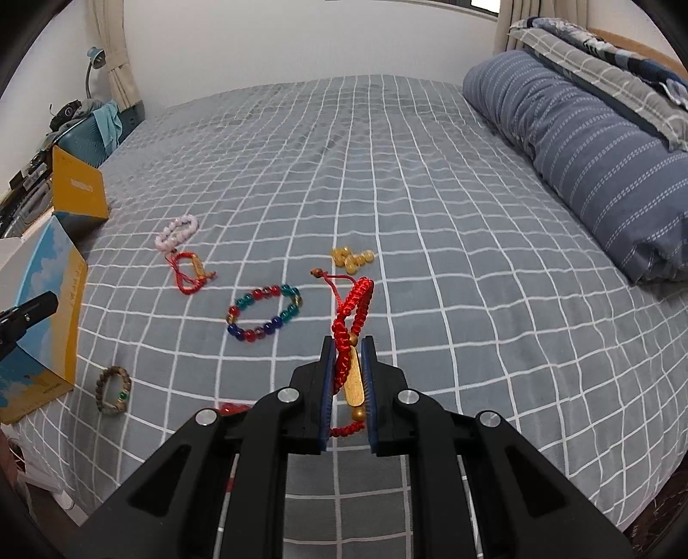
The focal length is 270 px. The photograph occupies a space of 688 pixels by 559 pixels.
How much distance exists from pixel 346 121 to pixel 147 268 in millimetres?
596

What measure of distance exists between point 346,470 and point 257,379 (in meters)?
0.099

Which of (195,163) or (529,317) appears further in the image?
(195,163)

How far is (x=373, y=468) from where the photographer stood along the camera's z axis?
0.152m

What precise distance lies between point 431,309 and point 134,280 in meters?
0.357

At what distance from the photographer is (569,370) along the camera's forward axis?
0.181m

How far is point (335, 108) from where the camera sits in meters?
0.686

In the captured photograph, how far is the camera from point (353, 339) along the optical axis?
11.9cm

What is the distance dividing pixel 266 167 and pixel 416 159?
28.3 centimetres

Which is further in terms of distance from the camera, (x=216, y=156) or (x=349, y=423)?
(x=216, y=156)

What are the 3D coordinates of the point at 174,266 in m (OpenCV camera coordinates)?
(-0.208, -0.016, 0.260)

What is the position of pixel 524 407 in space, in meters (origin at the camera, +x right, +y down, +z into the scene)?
(0.145, 0.107, 0.168)

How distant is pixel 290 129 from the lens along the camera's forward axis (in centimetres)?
59.2

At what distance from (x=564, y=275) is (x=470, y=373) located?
0.184 m

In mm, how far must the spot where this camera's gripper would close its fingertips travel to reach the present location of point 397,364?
86

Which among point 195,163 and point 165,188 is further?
point 195,163

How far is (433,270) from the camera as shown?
26.2 cm

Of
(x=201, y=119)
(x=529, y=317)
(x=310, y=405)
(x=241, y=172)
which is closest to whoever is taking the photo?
(x=310, y=405)

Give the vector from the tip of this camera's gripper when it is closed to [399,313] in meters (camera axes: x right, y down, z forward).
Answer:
(0.041, -0.007, 0.103)

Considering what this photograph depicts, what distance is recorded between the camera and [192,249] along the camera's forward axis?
0.963 feet

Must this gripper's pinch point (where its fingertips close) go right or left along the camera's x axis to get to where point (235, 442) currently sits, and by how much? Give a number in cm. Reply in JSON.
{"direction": "left", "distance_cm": 3.4}

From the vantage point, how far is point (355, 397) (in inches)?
4.13

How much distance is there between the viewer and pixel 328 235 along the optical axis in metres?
0.301

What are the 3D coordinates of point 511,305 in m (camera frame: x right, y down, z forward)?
(0.161, 0.025, 0.233)

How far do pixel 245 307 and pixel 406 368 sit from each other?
156mm

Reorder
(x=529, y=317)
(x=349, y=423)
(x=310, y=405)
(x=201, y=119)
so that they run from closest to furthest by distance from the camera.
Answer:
(x=310, y=405) < (x=349, y=423) < (x=529, y=317) < (x=201, y=119)

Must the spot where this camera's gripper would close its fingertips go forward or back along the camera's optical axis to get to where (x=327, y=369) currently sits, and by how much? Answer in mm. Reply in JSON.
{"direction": "back", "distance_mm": 40}
